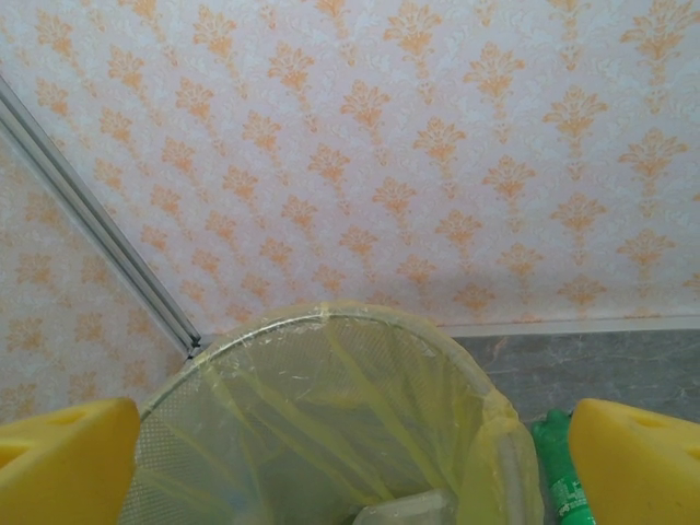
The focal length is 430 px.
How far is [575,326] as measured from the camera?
57.9 centimetres

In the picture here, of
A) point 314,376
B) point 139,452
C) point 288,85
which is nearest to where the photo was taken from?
point 139,452

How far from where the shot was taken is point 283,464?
0.372 meters

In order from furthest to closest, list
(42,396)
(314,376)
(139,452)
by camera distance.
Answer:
(42,396) → (314,376) → (139,452)

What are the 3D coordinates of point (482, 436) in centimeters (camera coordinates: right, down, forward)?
(6.2, 8.6, 20.5)

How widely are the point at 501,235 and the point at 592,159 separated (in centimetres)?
13.8

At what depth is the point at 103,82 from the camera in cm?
55.8

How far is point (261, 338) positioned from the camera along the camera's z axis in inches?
12.95

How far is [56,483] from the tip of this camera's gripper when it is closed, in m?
0.055

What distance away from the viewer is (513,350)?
0.576 m

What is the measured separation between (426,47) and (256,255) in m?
0.404

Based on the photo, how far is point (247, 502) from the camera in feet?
1.159

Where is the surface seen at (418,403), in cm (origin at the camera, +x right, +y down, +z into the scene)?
(4.9, 11.1, 33.0)

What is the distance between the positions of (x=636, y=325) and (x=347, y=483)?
41.7cm

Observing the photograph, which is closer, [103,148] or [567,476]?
[567,476]

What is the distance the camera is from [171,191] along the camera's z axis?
0.651 m

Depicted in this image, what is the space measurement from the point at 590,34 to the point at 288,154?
1.164 ft

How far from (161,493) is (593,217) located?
20.28 inches

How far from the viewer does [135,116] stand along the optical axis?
579mm

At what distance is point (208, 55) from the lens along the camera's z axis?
500 mm

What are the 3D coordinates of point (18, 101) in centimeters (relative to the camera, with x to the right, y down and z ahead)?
(-47.9, -22.5, 60.4)

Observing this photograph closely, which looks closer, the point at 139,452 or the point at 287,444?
the point at 139,452

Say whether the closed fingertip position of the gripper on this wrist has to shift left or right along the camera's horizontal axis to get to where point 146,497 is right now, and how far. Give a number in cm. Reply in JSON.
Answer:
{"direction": "left", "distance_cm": 14.2}

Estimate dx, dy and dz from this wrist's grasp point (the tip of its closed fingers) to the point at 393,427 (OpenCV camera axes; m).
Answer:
(0.032, 0.107, 0.267)

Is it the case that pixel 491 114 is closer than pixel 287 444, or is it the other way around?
pixel 287 444

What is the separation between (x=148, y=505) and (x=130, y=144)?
500 mm

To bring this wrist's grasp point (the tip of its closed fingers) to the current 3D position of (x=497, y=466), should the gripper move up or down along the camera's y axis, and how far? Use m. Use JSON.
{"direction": "down", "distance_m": 0.059}
